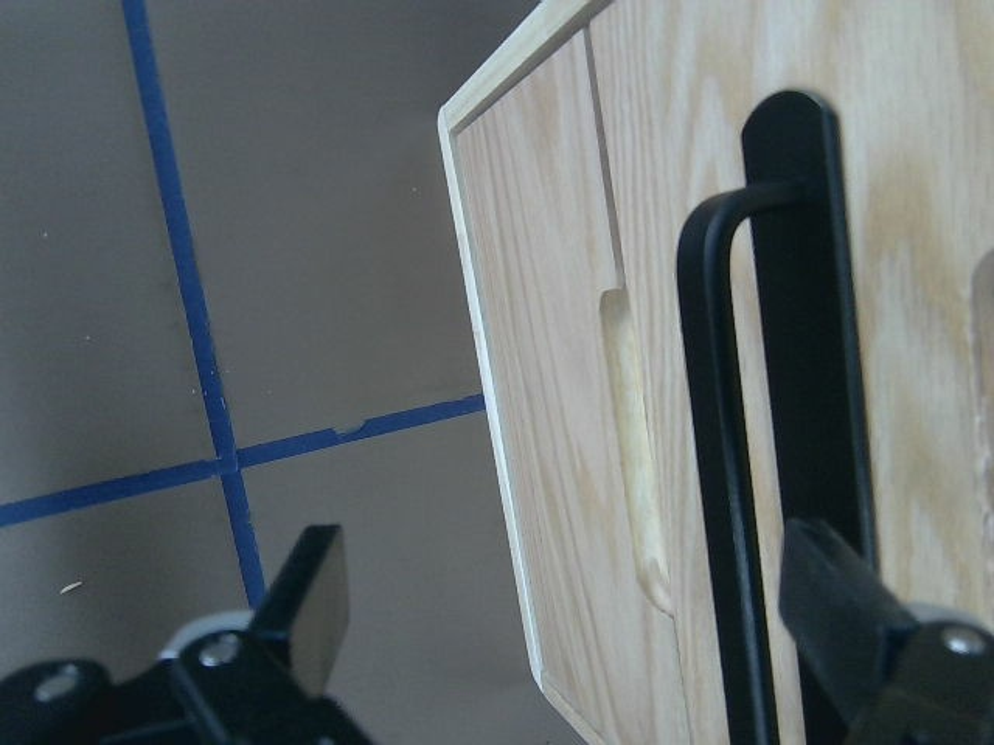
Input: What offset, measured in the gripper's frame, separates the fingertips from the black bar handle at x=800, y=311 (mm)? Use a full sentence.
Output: The move that takes the tool tip to the black bar handle at x=800, y=311, in its own frame, is 60 millimetres to the right, 48 millimetres up and 32 millimetres forward.
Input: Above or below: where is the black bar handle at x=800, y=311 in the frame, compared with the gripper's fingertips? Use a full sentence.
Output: The black bar handle at x=800, y=311 appears above the gripper's fingertips in the frame.
